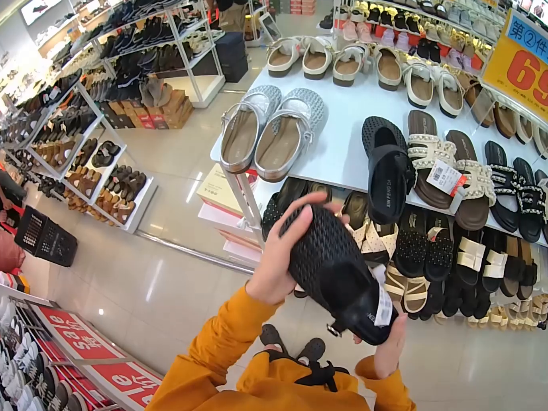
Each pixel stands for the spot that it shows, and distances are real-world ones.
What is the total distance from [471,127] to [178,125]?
239.5 centimetres

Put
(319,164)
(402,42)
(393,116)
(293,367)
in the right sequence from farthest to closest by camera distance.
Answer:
(402,42)
(293,367)
(393,116)
(319,164)

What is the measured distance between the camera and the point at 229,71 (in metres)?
2.638

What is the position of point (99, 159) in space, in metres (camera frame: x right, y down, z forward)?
(-1.259, -0.357, 1.422)

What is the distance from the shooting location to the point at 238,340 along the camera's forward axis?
1.070ft

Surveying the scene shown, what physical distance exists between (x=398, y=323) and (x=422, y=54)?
1733mm

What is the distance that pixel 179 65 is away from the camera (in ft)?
6.419

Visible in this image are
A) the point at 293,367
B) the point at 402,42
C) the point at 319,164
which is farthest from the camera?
the point at 402,42

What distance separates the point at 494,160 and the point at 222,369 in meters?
0.703

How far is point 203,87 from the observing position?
2278 mm

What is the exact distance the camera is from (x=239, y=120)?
19.22 inches

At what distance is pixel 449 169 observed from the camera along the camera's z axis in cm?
33.7

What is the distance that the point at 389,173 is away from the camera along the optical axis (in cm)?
38.5

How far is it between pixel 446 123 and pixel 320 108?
32.0cm

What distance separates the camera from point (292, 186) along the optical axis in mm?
741

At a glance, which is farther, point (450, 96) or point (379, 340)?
point (450, 96)

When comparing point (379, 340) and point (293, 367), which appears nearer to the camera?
point (379, 340)

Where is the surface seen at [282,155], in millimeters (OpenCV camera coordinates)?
(15, -87, 426)

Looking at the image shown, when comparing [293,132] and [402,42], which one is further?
[402,42]

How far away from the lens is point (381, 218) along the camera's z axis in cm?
34.4

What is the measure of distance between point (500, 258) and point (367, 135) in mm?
615

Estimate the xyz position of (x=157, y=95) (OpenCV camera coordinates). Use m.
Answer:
(-1.116, -1.055, 1.977)

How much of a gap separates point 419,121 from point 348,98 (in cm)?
16.9
